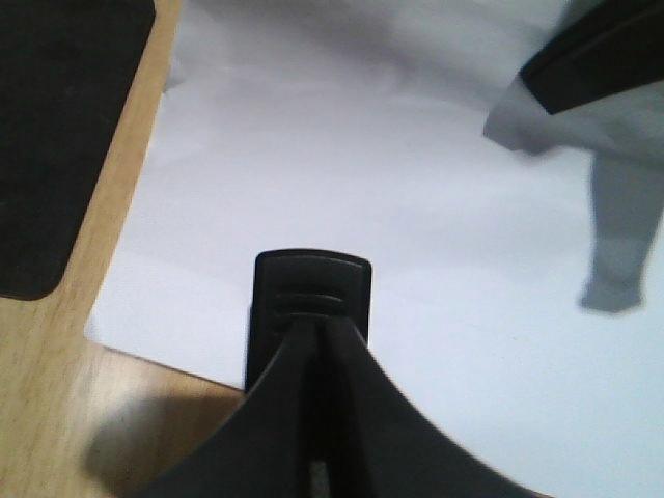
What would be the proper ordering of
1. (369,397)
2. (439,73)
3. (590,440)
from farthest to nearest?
(439,73), (590,440), (369,397)

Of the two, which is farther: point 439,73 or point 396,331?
point 439,73

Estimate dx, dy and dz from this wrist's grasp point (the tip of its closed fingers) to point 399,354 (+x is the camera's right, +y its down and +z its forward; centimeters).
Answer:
(3.3, 2.3, 9.7)

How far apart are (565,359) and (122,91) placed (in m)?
0.24

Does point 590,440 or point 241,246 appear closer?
point 590,440

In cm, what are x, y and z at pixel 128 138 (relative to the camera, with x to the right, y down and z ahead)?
(-9.5, -4.5, 25.5)

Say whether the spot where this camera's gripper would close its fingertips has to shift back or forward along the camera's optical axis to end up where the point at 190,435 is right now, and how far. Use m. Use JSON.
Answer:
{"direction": "forward", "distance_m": 0.079}

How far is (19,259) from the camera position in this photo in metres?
0.22

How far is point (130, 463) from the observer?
19.8 cm

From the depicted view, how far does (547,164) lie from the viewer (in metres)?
0.25

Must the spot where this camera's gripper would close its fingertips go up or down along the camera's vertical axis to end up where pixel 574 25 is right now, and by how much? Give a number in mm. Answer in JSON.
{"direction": "up", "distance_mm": 90}

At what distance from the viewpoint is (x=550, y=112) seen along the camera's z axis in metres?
0.17

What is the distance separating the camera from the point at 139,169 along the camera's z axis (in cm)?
25.0

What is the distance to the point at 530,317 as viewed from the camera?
0.22 meters

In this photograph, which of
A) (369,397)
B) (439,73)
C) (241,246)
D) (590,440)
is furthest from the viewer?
(439,73)

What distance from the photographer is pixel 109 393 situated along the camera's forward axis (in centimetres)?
20.7

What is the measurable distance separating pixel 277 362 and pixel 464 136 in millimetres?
192

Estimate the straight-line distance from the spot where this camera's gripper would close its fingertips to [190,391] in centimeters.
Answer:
10.5

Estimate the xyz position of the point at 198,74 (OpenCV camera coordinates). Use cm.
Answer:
(-6.4, -8.1, 27.1)

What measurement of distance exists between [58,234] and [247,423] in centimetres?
18.4

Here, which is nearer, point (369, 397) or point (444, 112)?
point (369, 397)

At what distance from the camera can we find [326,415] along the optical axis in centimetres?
10.7

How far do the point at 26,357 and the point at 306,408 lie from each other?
17.9 centimetres

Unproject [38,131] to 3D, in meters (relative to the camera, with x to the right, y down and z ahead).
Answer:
(-0.134, -0.046, 0.245)

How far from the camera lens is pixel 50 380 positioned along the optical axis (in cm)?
20.9

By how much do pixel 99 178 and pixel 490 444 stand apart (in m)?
0.21

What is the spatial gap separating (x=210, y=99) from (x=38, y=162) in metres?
0.09
